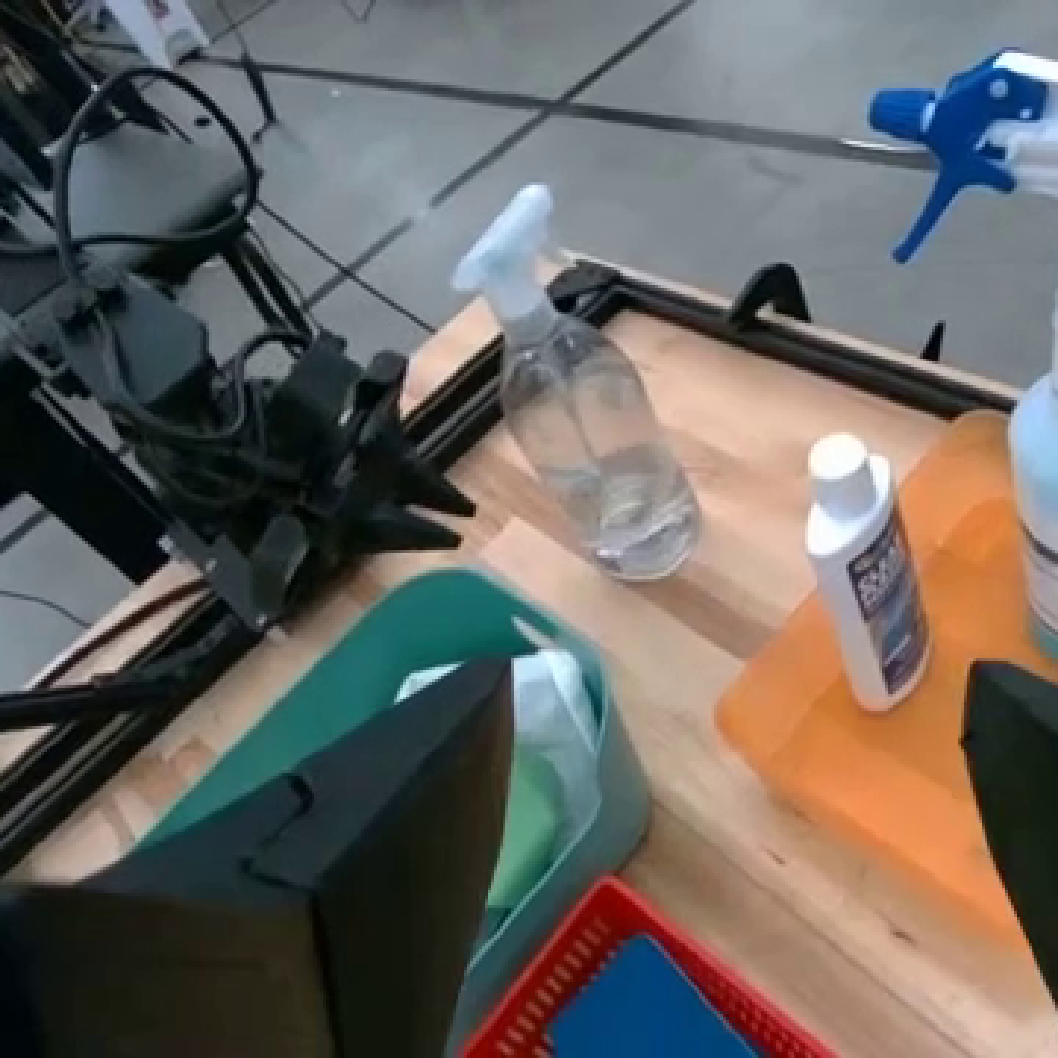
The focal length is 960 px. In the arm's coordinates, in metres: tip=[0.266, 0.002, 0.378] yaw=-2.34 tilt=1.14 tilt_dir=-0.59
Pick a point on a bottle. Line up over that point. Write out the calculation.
Bottle: at (577, 409)
Where the gripper would land: below the image
Error right in the image: about -0.137 m
Error up in the image: about 0.345 m
Image right, in the arm's axes = (cos(yaw), sin(yaw)) = (cos(-2.34), sin(-2.34)) = (-0.696, -0.718)
Image up, in the arm's axes = (-sin(yaw), cos(yaw)) = (0.718, -0.696)
Move = error right * image right + error up * image up = -0.137 * (-0.696, -0.718) + 0.345 * (0.718, -0.696) = (0.343, -0.142) m
Target = tip + move = (0.266, 0.002) + (0.343, -0.142) = (0.609, -0.140) m
Length of the move = sqrt(0.343^2 + (-0.142)^2) = 0.371 m
Lined up to begin with (within 0.02 m)? 0.371 >= 0.02, so no
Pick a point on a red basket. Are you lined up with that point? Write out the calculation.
Red basket: at (609, 915)
Where the gripper would land: below the image
Error right in the image: about -0.166 m
Error up in the image: about 0.121 m
Image right, in the arm's axes = (cos(yaw), sin(yaw)) = (cos(-2.34), sin(-2.34)) = (-0.696, -0.718)
Image up, in the arm's axes = (-sin(yaw), cos(yaw)) = (0.718, -0.696)
Move = error right * image right + error up * image up = -0.166 * (-0.696, -0.718) + 0.121 * (0.718, -0.696) = (0.202, 0.035) m
Target = tip + move = (0.266, 0.002) + (0.202, 0.035) = (0.468, 0.037) m
Length of the move = sqrt(0.202^2 + 0.035^2) = 0.205 m
Lined up (within 0.02 m)? 0.205 >= 0.02, so no
